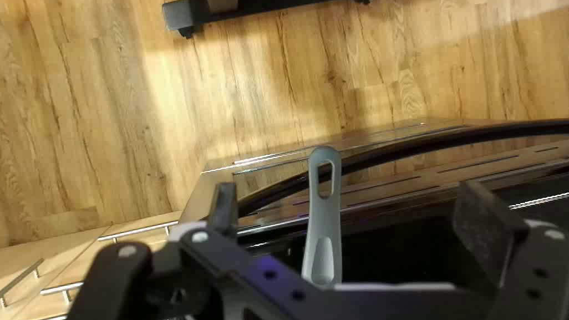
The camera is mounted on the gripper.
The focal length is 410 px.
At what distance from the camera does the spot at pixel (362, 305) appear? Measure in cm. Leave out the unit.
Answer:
8.9
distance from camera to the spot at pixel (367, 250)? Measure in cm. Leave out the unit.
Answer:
48.4
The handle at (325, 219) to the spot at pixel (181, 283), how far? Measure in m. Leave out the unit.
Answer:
0.265
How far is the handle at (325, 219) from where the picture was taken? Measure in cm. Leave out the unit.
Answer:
36.7
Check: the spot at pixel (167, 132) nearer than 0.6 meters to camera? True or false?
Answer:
false
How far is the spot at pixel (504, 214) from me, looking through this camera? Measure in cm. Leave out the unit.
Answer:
13.3
